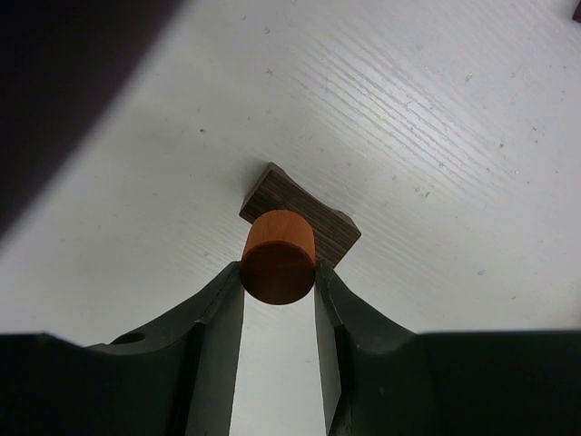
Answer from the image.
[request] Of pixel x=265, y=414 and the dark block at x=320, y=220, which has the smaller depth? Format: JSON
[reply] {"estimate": "dark block at x=320, y=220"}
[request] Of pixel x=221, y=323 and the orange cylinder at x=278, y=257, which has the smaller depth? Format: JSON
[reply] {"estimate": "pixel x=221, y=323"}
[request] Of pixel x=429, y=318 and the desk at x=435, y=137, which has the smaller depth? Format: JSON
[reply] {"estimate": "desk at x=435, y=137"}
